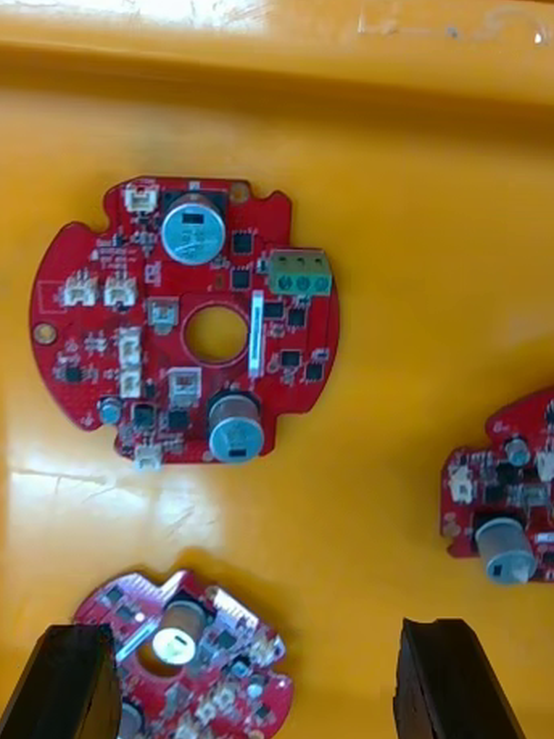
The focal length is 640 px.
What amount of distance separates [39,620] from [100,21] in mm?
231

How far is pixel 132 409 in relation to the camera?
0.196 m

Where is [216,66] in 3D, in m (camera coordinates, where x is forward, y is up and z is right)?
(0.109, 0.053, -0.011)

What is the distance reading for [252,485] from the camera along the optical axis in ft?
0.729

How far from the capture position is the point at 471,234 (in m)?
0.181

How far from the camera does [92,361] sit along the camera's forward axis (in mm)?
191

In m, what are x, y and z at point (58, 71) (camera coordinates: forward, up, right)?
(0.165, 0.080, -0.059)

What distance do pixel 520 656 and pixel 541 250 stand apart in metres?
0.164

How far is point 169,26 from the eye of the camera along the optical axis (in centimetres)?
10.5

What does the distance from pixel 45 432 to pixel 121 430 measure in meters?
0.034

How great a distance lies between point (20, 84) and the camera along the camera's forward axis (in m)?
0.167

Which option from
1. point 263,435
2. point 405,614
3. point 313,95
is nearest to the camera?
point 313,95

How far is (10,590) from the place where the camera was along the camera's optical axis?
250 millimetres

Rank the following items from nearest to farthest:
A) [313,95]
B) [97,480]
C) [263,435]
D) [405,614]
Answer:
1. [313,95]
2. [263,435]
3. [97,480]
4. [405,614]

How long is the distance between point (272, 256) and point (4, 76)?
8.8 cm

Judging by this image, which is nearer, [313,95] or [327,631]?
[313,95]

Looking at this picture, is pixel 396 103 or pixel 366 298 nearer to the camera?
pixel 396 103

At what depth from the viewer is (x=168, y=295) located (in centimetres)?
18.3

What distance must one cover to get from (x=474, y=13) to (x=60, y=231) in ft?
0.396

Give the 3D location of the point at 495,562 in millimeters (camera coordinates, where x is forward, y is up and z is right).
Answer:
(204, -61, 69)

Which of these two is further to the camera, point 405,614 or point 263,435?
point 405,614

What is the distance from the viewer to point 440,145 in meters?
0.171
